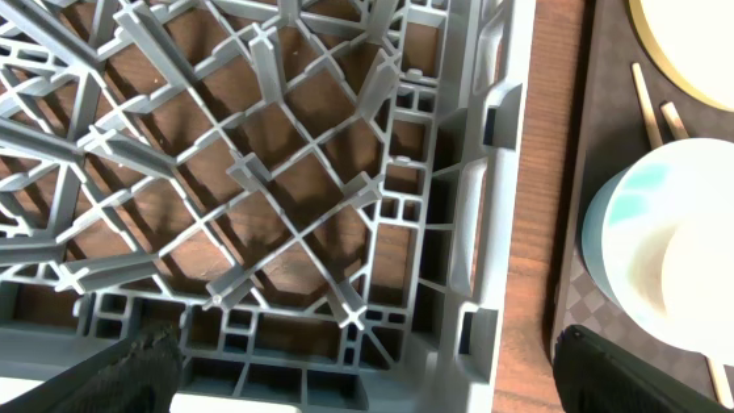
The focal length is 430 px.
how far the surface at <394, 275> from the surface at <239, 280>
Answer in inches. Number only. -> 3.6
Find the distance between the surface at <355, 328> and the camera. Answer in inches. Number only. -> 10.0
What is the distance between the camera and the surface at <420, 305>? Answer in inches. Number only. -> 10.1
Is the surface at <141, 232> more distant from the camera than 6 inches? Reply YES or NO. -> YES
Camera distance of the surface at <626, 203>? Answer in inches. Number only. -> 9.4
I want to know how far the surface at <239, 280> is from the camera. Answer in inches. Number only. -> 9.2
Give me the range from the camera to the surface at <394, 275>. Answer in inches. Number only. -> 10.5
